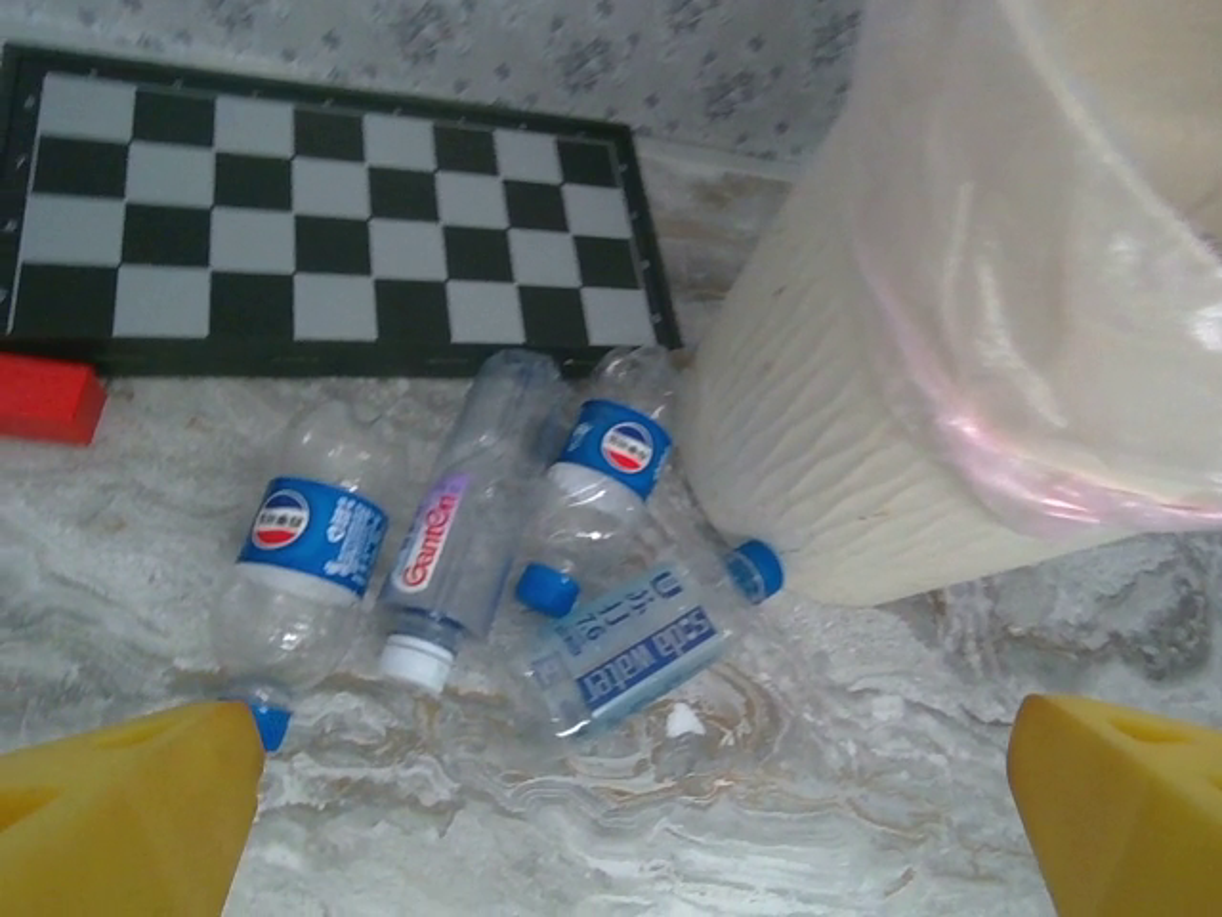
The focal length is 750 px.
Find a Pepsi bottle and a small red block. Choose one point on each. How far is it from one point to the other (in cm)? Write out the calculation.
Pepsi bottle: at (306, 554), depth ≈ 32.2 cm
Small red block: at (48, 398), depth ≈ 34.0 cm
Offset across the image ≈ 14.4 cm
Depth offset = 34.0 − 32.2 = 1.8 cm
Distance = √(offset across the image² + depth offset²) = √(14.4² + 1.8²) = 14.5 cm
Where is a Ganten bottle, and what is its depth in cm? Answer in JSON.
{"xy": [451, 545], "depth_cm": 34.9}
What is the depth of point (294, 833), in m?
0.33
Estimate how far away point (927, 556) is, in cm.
35.2
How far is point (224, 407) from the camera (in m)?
0.39
